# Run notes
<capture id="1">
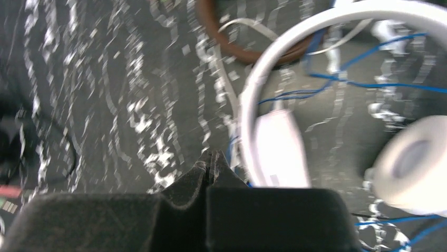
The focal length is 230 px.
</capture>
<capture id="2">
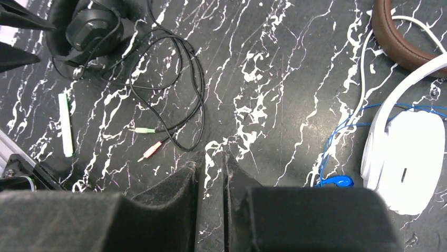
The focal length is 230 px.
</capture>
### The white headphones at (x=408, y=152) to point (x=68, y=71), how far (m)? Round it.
0.54 metres

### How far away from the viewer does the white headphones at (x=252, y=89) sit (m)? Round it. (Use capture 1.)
0.21 metres

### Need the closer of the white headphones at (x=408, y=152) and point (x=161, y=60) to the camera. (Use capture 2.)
the white headphones at (x=408, y=152)

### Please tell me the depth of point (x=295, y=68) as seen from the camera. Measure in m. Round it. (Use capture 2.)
0.29 metres

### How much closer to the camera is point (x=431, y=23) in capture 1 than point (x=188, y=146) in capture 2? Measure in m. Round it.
0.16 metres

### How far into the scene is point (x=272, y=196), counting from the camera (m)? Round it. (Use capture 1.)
0.03 metres

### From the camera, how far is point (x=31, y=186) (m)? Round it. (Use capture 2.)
0.42 metres

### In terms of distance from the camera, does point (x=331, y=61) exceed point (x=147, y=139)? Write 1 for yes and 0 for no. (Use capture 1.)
0

